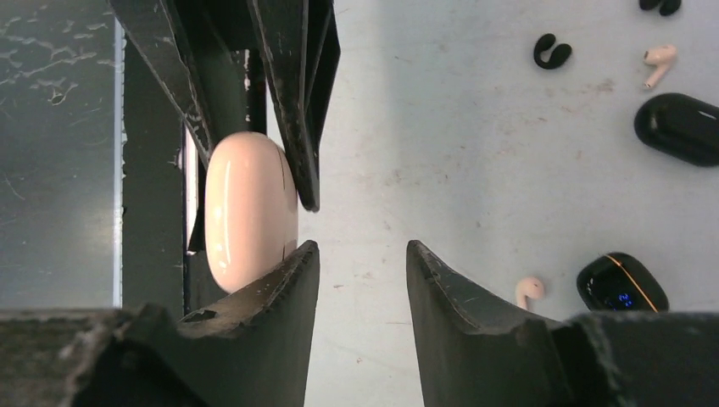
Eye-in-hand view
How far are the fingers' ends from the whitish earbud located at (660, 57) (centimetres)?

Approximately 27.1 centimetres.

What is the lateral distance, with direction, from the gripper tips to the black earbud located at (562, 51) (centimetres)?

Something like 14.8 centimetres to the right.

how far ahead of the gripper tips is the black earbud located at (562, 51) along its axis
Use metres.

It's 0.175 metres.

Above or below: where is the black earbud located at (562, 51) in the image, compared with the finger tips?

In the image, the black earbud located at (562, 51) is above the finger tips.

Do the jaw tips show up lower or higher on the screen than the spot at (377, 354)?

The jaw tips are higher in the picture.

